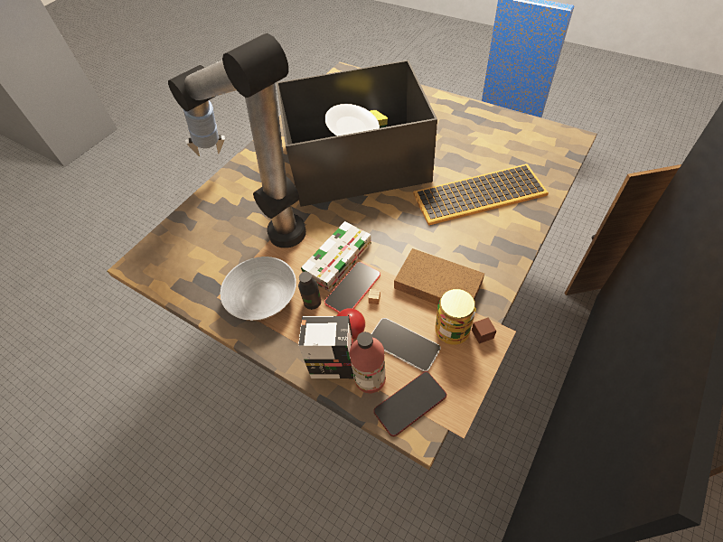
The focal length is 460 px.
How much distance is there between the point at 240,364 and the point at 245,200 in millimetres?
813

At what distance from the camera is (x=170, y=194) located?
2537 millimetres

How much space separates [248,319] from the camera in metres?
1.065

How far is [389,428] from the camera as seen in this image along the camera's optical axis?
0.941 m

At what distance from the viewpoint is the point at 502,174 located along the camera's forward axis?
1341mm

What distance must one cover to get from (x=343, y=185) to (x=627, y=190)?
0.930 meters

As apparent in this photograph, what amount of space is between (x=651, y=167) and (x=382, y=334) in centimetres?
211.1

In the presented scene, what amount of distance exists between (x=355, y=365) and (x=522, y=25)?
1.598 m

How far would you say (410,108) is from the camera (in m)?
1.437

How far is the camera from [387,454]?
165.2 centimetres

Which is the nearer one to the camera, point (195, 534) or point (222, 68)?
point (222, 68)

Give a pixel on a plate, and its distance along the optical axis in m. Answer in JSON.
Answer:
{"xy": [350, 119], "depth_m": 1.323}

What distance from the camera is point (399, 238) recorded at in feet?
4.097

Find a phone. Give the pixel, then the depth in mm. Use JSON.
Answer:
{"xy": [352, 287], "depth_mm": 1152}

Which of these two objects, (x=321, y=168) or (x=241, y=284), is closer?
(x=241, y=284)

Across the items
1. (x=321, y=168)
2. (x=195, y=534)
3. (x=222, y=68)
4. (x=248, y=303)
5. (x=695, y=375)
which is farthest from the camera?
(x=195, y=534)

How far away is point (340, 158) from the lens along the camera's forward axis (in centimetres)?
123.1

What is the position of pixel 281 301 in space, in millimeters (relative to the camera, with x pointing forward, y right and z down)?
(1146, -200, 76)

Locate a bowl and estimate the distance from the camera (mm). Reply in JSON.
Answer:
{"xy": [258, 288], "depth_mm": 1176}

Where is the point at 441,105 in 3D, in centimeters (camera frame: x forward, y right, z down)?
(158.6, 27.7, -57.5)

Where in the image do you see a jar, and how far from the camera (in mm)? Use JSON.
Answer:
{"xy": [455, 316], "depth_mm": 956}
